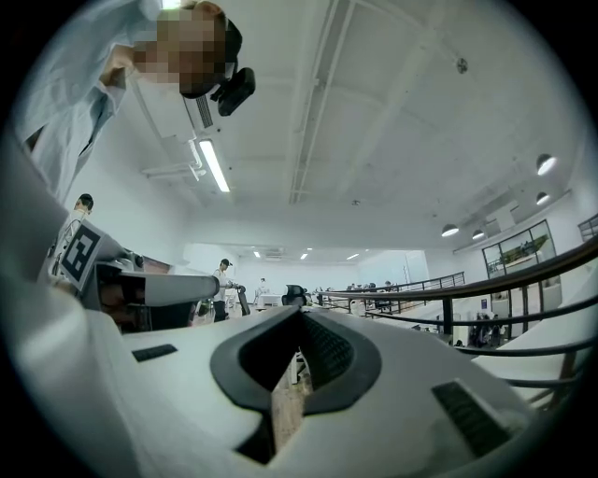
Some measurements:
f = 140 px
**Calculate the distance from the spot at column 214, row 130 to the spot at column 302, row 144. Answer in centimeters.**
151.2 cm

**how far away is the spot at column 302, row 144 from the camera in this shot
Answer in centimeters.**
213.8 cm

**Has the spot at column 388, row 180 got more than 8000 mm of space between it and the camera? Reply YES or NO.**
NO

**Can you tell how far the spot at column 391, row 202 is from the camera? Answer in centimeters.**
397.8 cm

